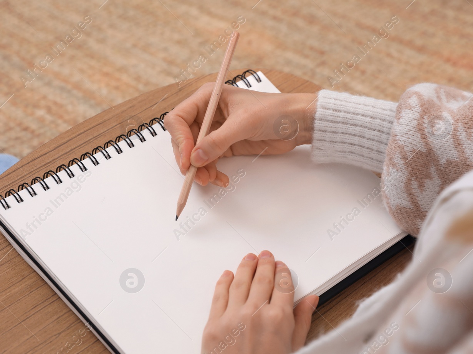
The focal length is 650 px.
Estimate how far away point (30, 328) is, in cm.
42.3
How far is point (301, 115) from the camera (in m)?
0.497
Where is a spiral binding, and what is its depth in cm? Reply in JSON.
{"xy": [102, 152], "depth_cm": 48.6}
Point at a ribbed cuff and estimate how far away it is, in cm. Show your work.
Position in the image: (352, 129)
Opposite edges: (313, 120), (389, 138)
Span in the image = √((389 - 313)² + (138 - 120)²) = 78 px
Actual span ≈ 5.8 cm
Distance = focal length × actual span / span in the image = 650 × 5.8 / 78 = 48.3 cm
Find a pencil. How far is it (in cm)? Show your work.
Position in the image: (208, 119)
Opposite edges: (175, 218), (235, 31)
Span in the image = √((235 - 175)² + (218 - 31)²) = 196 px
Actual span ≈ 14.6 cm
Distance = focal length × actual span / span in the image = 650 × 14.6 / 196 = 48.4 cm
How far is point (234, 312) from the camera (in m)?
0.409
